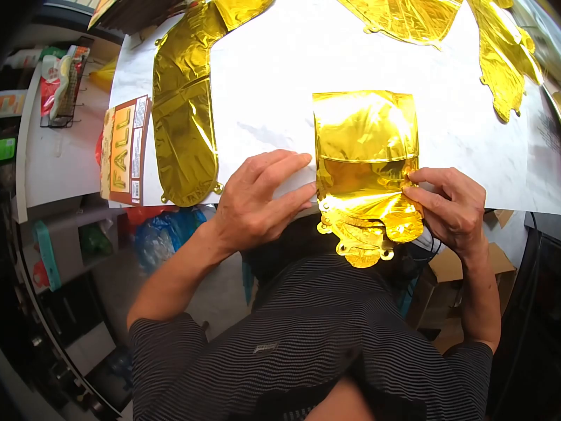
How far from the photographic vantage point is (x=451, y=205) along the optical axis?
18.6 cm

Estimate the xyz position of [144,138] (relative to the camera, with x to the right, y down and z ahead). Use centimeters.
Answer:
(-24.2, -13.1, 31.2)

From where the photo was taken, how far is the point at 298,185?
0.27m

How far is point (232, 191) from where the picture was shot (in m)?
0.24

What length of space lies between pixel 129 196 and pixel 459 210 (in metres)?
0.51

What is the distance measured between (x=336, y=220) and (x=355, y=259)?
2.13 inches

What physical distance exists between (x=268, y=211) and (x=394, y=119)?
187mm

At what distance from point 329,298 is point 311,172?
188mm

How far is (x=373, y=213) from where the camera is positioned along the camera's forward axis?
23.7 cm

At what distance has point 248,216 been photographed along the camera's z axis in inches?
8.92

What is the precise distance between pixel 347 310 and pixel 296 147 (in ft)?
0.73

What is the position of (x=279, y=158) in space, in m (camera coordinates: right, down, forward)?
(-0.001, -0.053, 0.217)

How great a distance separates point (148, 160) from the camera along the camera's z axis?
12.67 inches

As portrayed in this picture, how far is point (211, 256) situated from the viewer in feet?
0.92

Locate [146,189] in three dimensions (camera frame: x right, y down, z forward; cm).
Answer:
(-24.0, -4.0, 33.2)

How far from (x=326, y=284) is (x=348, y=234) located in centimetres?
13.6

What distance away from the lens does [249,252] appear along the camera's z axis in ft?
1.73

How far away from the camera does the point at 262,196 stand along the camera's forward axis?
0.718 feet
